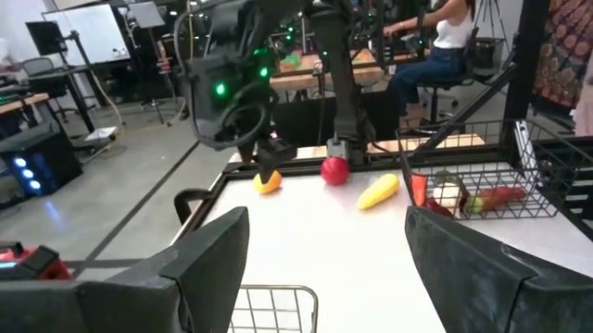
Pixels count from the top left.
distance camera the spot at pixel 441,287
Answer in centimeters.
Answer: 8
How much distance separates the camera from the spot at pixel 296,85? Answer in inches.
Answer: 80
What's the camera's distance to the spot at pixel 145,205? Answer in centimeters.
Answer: 243
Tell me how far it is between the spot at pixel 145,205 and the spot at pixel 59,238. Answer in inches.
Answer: 24
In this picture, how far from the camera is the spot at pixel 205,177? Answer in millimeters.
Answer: 2744
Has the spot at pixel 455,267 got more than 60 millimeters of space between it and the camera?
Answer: yes
